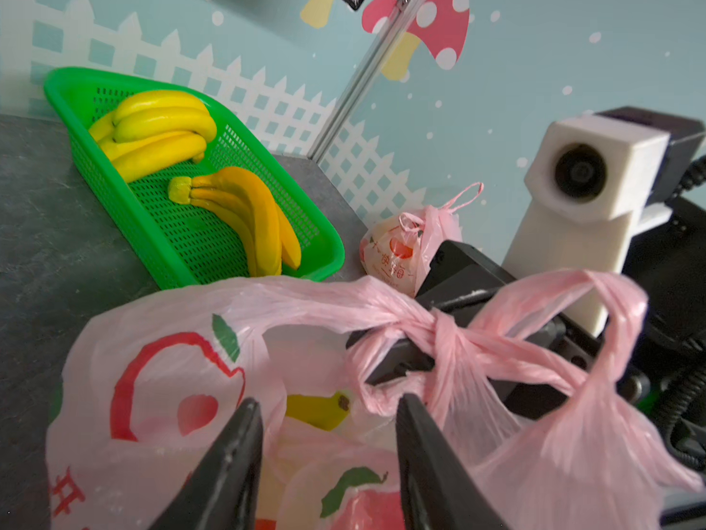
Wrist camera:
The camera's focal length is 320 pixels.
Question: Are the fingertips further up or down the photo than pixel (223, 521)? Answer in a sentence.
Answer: The fingertips are further up in the photo.

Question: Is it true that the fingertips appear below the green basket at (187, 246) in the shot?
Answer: Yes.

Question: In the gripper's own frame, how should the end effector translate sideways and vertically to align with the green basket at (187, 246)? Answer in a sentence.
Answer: You'd move 19.1 cm left and 10.5 cm down.

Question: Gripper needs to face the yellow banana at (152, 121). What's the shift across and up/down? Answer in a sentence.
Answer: I'd say 22.6 cm left and 4.1 cm up.

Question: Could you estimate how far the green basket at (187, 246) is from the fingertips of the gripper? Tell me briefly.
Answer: Looks like 39.7 cm.

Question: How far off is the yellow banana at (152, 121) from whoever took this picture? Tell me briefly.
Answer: Somewhere near 41.5 cm.

